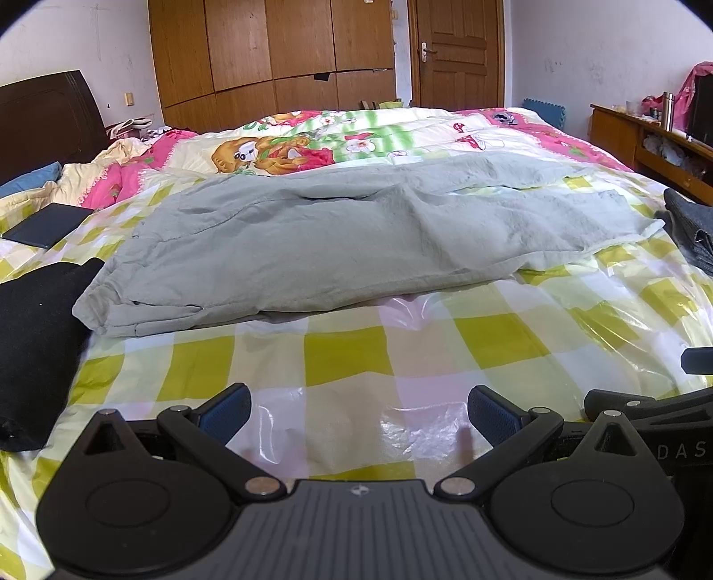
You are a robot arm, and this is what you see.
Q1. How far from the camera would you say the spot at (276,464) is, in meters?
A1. It's 0.150 m away.

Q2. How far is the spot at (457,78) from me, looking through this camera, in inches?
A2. Around 89.5 in.

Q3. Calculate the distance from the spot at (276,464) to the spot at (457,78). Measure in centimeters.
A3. Approximately 308.6 cm.

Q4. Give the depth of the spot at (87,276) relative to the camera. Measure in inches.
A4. I'd say 11.0 in.

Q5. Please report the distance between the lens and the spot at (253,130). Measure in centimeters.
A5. The camera is 93.3 cm from the spot at (253,130).

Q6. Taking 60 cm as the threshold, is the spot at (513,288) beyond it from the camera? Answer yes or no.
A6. no

